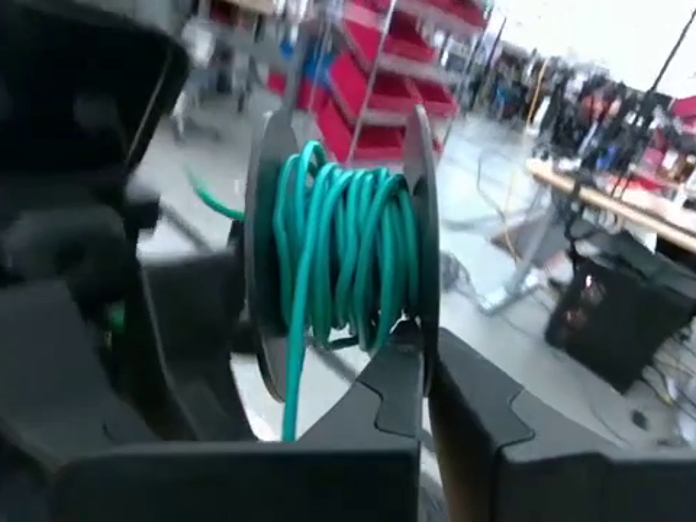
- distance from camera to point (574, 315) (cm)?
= 220
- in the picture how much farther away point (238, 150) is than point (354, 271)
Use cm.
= 333
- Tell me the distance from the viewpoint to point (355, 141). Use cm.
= 295
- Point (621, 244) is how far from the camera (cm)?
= 212
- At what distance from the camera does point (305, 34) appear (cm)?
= 312
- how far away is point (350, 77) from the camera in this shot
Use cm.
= 288
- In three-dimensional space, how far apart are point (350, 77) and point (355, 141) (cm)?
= 38
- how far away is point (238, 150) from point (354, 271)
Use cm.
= 351
